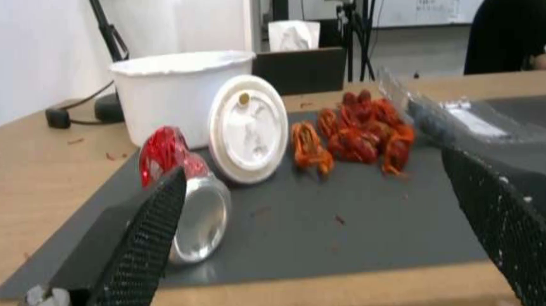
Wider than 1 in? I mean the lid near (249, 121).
yes

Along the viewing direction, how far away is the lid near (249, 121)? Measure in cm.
33.2 cm

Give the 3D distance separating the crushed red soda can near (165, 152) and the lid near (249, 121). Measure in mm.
88 mm

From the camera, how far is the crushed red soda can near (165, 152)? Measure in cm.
29.1 cm

